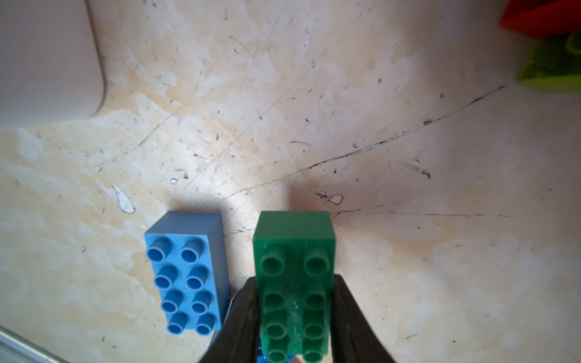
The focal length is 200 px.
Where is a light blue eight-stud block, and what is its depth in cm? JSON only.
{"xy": [186, 270], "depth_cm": 10.5}
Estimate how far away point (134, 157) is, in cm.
10.6
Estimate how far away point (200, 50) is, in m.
0.089
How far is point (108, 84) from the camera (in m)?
0.094
